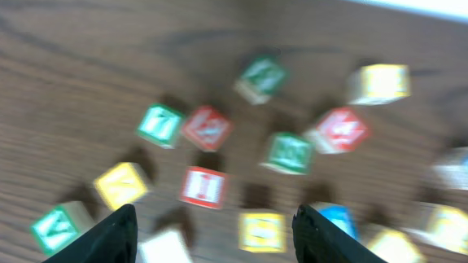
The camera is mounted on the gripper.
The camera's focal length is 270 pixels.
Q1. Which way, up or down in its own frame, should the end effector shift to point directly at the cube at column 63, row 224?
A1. down

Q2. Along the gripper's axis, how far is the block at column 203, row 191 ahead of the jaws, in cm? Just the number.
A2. 10.1

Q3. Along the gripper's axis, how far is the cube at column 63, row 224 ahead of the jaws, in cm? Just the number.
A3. 8.3

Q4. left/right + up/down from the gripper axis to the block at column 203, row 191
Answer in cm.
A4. left by 0.7; down by 7.2

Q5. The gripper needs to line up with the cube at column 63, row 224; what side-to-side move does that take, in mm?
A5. left by 119

